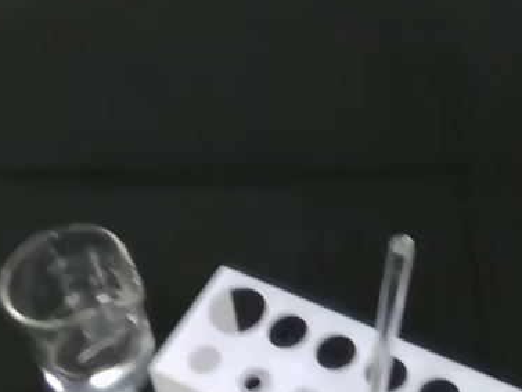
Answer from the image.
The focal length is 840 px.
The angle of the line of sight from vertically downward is 41°.
